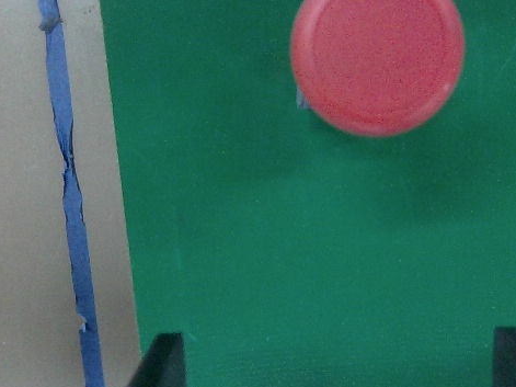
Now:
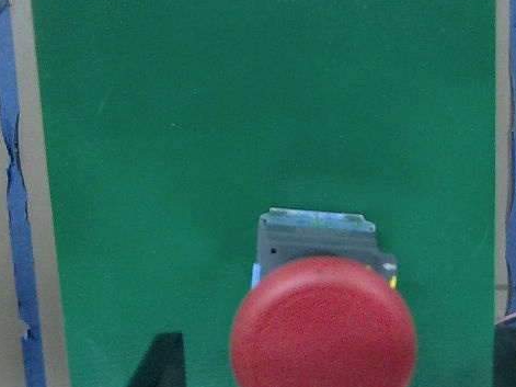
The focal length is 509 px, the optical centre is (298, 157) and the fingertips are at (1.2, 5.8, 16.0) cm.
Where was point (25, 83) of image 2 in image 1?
[78, 94]
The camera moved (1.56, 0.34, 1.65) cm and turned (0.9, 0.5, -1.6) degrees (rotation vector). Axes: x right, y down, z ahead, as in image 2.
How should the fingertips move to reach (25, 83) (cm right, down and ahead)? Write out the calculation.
Same point in image 1: (78, 94)
Lens distortion: small
Corrected for the turn = (78, 94) rotated by (-0.9, -0.5, 1.6) degrees = (75, 96)
Shift in x = 75 − 25 = 50 px
Pixels from centre = 75 − 298 = -223 px
Depth = (focal length × move right − pixels from centre × move ahead) / shift = (509 × 1.56 − (-223) × 1.65) / 50 = (794.04 − (-367.95)) / 50 = 1161.99 / 50 = 23.2 cm
Right of the camera = (x − centre x) × depth / focal length = (25 − 298) × 23.2 / 509 = -12.4 cm
Down from the camera = (y − centre y) × depth / focal length = (83 − 157) × 23.2 / 509 = -3.4 cm
From the fingertips = (right, down, depth) − fingertips = (-12.4, -3.4, 23.2) − (1.2, 5.8, 16.0) = (-13.6, -9.2, 7.2) cm
Between the fingers? no
